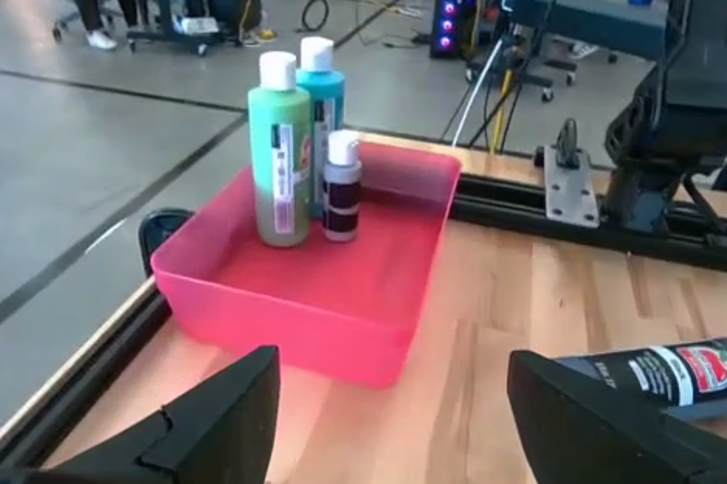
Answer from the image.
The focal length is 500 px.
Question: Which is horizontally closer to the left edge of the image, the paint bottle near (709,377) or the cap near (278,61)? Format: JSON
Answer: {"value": "the cap"}

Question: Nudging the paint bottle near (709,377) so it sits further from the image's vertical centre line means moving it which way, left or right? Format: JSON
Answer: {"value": "right"}

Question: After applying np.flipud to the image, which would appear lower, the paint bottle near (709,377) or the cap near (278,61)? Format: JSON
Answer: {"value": "the cap"}

